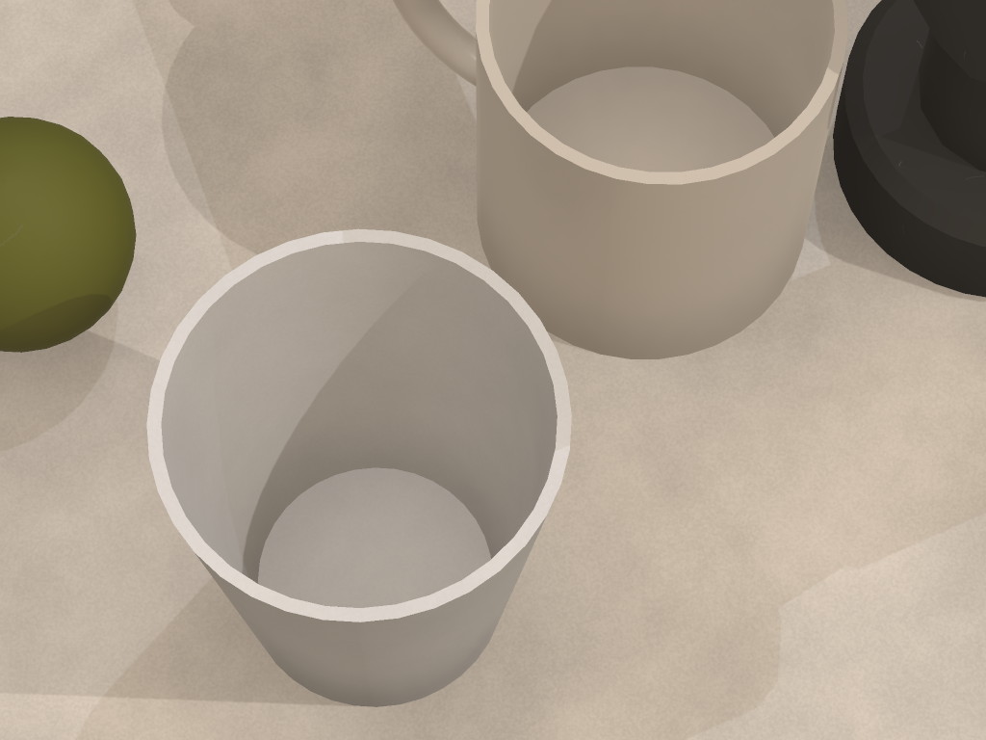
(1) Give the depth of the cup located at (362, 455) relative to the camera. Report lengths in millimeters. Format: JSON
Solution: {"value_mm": 717}
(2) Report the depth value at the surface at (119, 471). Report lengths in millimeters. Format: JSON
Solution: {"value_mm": 726}
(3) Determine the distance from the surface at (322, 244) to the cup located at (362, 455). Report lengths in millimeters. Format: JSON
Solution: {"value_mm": 92}
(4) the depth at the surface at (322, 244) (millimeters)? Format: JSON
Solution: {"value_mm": 638}
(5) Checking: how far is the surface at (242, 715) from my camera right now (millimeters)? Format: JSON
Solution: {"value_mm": 702}
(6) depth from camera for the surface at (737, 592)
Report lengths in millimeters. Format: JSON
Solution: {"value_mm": 714}
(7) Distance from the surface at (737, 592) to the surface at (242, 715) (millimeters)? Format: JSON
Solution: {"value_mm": 121}
